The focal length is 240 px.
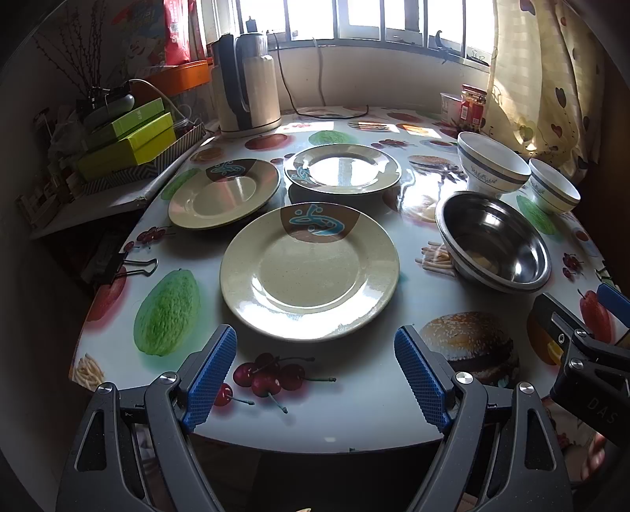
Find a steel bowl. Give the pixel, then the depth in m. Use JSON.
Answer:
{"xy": [493, 242], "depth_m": 0.204}

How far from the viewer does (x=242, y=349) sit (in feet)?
0.54

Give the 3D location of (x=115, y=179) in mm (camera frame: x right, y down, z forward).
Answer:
(-452, -193, 390)

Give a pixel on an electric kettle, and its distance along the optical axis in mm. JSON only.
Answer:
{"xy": [248, 83], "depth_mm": 370}

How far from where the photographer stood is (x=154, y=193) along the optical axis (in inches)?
14.78

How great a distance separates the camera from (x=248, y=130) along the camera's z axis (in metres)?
0.45

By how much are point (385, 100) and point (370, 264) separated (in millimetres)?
683

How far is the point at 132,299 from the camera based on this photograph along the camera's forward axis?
7.73 inches

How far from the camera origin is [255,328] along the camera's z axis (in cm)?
15.6

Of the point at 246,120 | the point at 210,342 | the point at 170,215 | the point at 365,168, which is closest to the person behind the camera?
the point at 210,342

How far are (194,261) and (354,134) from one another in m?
0.38

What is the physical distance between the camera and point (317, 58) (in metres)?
0.53

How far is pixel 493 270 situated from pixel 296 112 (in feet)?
2.01

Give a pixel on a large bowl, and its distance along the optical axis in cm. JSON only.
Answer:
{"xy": [491, 164], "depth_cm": 19.9}

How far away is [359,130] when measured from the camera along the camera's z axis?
435 mm

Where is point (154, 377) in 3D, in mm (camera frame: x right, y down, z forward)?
(-126, 90, 146)

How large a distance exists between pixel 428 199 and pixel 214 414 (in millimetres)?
307

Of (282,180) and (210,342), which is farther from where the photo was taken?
(282,180)

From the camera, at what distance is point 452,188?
28.5cm

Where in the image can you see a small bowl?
[553,191]

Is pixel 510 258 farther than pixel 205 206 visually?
No
